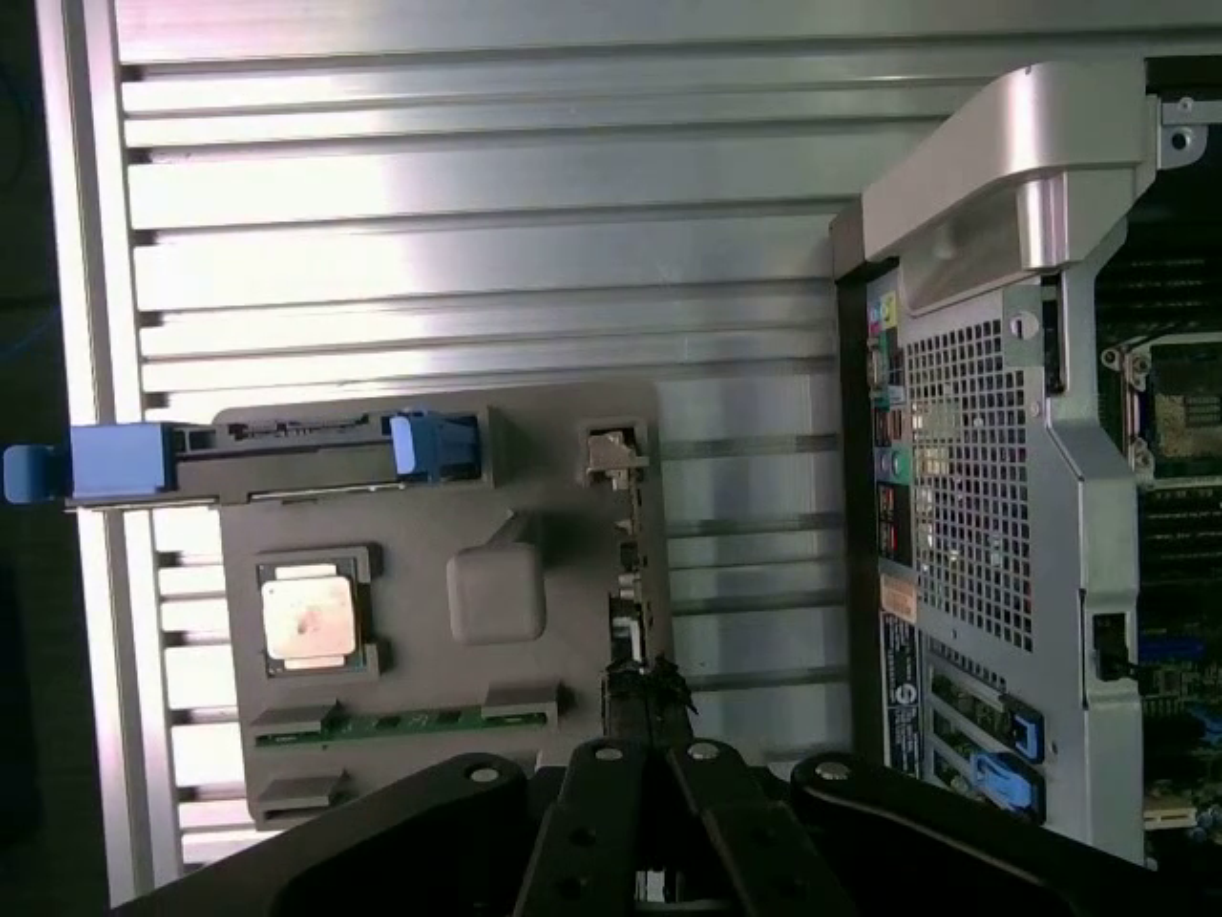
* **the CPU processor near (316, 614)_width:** 0.049 meters
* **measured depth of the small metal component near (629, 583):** 0.307 meters
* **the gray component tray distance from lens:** 0.372 meters
